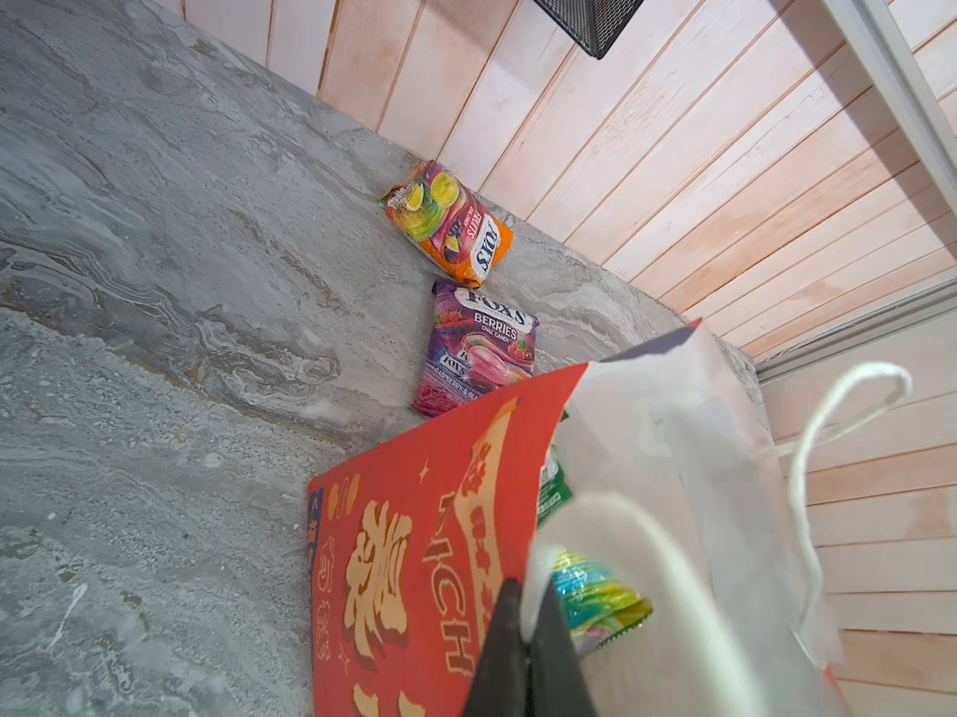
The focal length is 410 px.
Q: I need the width of the loose orange packet seen at [447, 220]. (in inches)
A: 4.9 inches
Q: Checking: how far is the purple packet seen at [478, 350] from the loose orange packet seen at [447, 220] in inches?
A: 5.4 inches
